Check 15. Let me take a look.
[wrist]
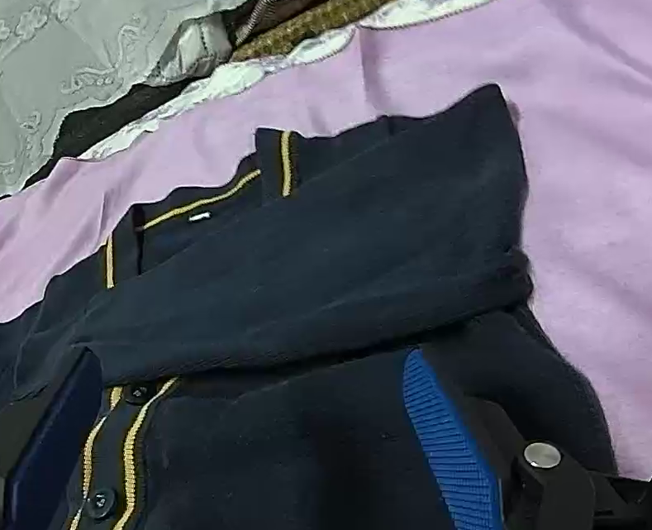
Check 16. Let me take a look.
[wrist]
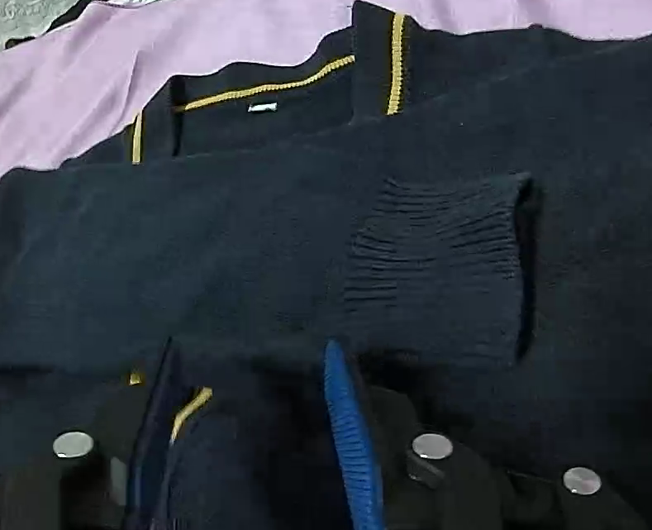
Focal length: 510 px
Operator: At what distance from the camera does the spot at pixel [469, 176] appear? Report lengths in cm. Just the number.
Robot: 15.6
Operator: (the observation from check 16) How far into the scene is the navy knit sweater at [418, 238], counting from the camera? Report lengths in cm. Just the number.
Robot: 14.6
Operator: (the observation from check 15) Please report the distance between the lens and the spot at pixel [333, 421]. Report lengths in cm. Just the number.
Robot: 15.3
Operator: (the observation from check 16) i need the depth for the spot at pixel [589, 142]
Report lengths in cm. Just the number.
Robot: 14.1
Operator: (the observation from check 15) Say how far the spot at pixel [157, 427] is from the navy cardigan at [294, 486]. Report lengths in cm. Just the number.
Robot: 6.4
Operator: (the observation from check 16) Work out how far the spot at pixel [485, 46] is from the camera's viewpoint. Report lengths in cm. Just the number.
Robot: 17.9
